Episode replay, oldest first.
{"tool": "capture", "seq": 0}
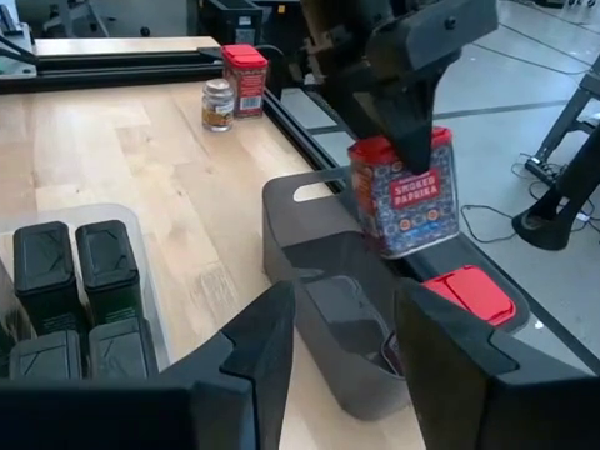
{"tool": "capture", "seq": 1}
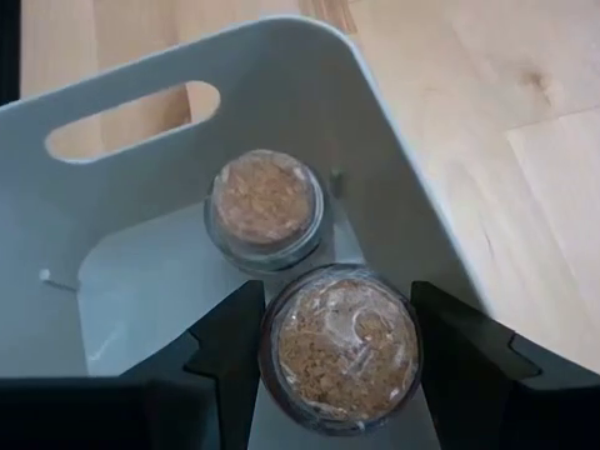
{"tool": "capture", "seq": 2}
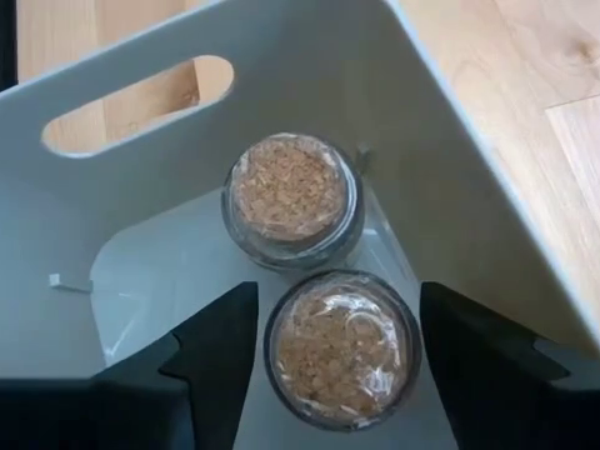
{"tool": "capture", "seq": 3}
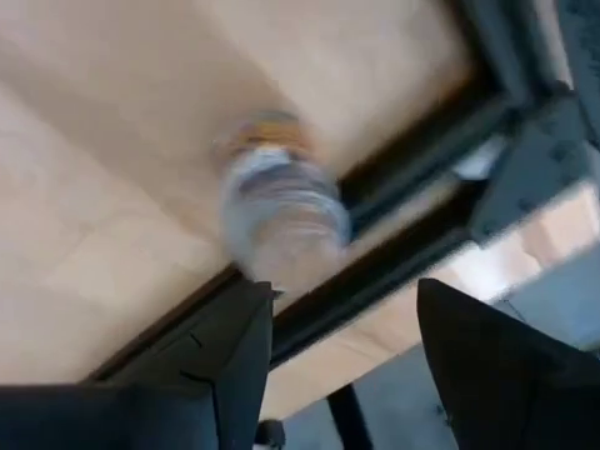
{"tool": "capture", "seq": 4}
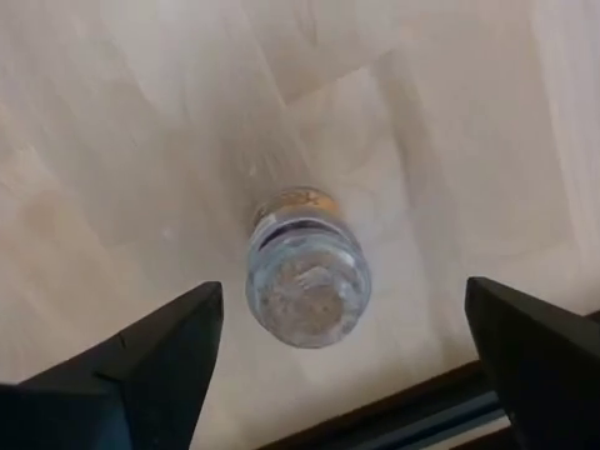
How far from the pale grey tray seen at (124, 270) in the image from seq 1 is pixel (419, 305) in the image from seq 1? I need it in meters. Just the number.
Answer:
0.136
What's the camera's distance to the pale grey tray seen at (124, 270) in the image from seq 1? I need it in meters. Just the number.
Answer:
0.180
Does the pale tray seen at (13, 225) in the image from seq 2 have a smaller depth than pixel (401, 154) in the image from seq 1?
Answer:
No
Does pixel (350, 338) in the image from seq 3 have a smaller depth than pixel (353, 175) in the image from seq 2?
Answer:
No
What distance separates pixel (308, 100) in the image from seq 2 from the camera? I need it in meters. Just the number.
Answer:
0.136
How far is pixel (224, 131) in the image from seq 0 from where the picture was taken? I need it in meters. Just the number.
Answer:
0.542
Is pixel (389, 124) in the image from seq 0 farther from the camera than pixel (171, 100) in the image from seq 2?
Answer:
Yes
